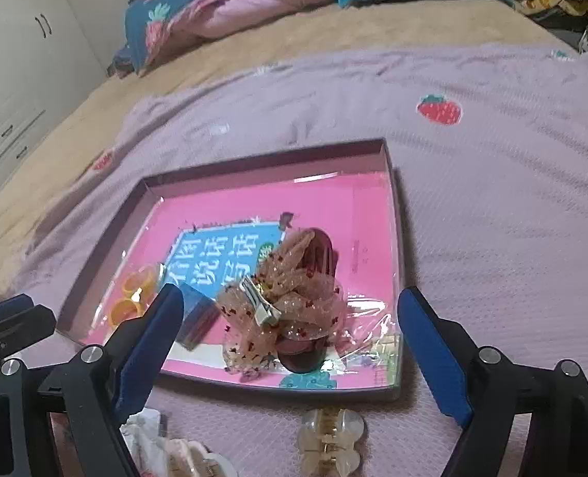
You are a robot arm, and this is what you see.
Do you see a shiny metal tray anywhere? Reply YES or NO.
NO
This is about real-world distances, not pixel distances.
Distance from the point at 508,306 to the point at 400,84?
Looks like 35.2 cm.
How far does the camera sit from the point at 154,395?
Approximately 21.4 cm.
